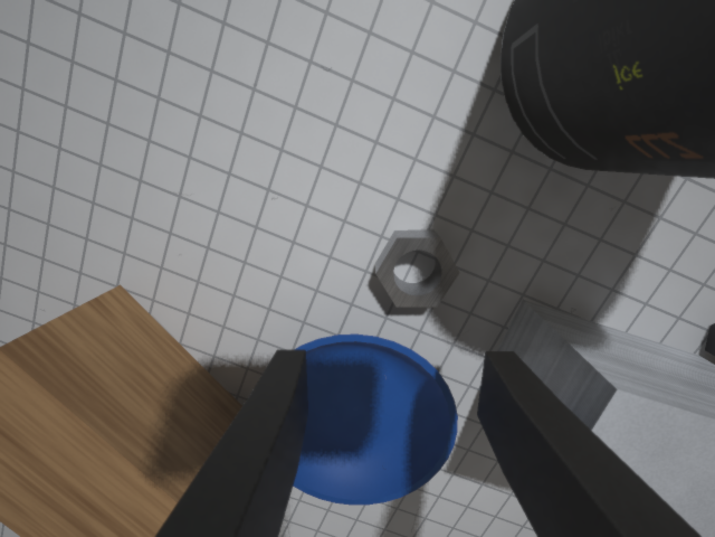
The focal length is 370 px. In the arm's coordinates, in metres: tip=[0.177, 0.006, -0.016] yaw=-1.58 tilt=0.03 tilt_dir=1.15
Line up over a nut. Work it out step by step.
Nut: at (425, 288)
Spot straight below the gripper: (387, 314)
Offset right in the picture ≈ 0.013 m
Offset up in the picture ≈ 0.014 m
Picture right, in the arm's axes = (cos(yaw), sin(yaw)) = (cos(-1.58), sin(-1.58)) = (-0.009, -1.000)
Picture up, in the arm's axes = (-sin(yaw), cos(yaw)) = (1.000, -0.009)
Move = offset right × picture right + offset up × picture up = 0.013 × (-0.009, -1.000) + 0.014 × (1.000, -0.009) = (0.014, -0.013) m
Target = tip + move = (0.177, 0.006) + (0.014, -0.013) = (0.191, -0.007) m
Length of the move = √(0.014² + (-0.013)²) = 0.019 m
Lined up already (within 0.02 m)? 0.019 < 0.02, so yes
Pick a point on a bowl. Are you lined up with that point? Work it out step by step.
Bowl: at (372, 421)
Spot straight below the gripper: (387, 314)
Offset right in the picture ≈ -0.006 m
Offset up in the picture ≈ -0.049 m
Picture right, in the arm's axes = (cos(yaw), sin(yaw)) = (cos(-1.58), sin(-1.58)) = (-0.009, -1.000)
Picture up, in the arm's axes = (-sin(yaw), cos(yaw)) = (1.000, -0.009)
Move = offset right × picture right + offset up × picture up = -0.006 × (-0.009, -1.000) + (-0.049) × (1.000, -0.009) = (-0.049, 0.006) m
Target = tip + move = (0.177, 0.006) + (-0.049, 0.006) = (0.128, 0.012) m
Length of the move = √((-0.049)² + 0.006²) = 0.049 m
Lined up (within 0.02 m)? 0.049 ≥ 0.02, so no
